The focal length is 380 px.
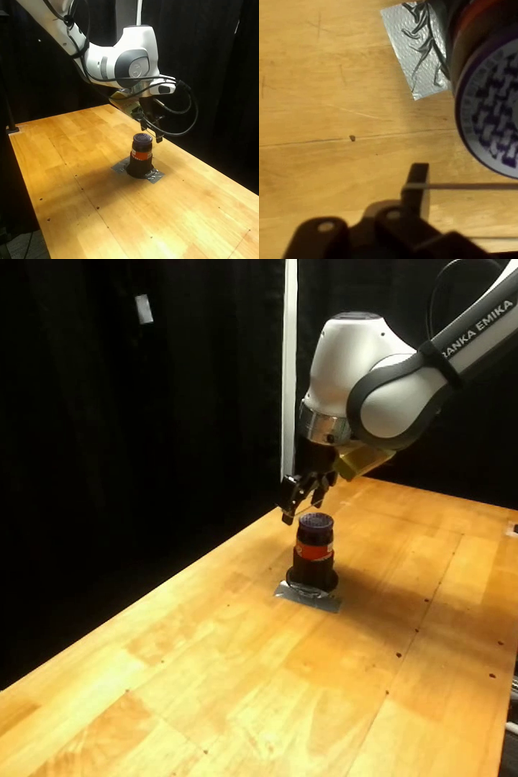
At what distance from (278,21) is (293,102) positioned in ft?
0.20

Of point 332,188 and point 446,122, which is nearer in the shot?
point 446,122

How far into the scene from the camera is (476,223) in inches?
13.44

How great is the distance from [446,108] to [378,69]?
5.8cm

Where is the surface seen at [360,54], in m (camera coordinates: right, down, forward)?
(-0.019, -0.053, 0.277)

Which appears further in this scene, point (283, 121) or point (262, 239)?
point (262, 239)

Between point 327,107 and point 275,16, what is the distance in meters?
0.07

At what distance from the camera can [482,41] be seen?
0.422 ft

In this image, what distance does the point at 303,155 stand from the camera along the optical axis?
335 millimetres

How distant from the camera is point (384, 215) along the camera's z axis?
117 millimetres

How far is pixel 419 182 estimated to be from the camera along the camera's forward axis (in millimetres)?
140

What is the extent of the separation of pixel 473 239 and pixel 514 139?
0.779 ft

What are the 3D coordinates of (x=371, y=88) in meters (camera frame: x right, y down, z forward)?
(-0.012, -0.031, 0.290)

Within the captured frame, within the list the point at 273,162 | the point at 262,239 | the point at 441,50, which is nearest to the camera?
the point at 441,50

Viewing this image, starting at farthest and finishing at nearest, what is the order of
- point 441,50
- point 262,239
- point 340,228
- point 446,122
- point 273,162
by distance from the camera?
point 262,239
point 273,162
point 446,122
point 441,50
point 340,228

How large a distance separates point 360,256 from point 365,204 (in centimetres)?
23.9

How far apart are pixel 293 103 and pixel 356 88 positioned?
0.171ft

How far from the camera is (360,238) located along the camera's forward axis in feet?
0.38

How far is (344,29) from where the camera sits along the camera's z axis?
26.9cm

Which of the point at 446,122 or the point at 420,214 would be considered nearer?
the point at 420,214

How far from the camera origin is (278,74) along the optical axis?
0.978 feet

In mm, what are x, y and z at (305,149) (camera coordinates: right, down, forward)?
(-67, 17, 331)

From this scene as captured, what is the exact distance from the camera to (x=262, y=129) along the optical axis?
1.075 ft
